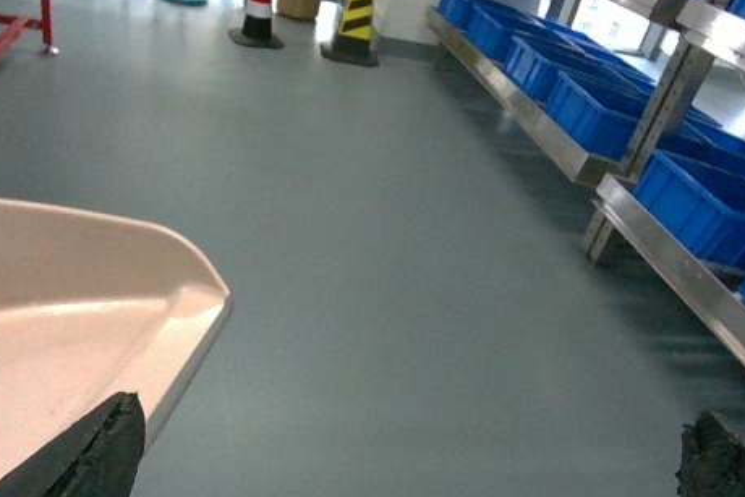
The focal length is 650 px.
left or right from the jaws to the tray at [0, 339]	left
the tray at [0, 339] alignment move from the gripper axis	0.152 metres left; 0.089 metres down
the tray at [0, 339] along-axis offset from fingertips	0.128 metres
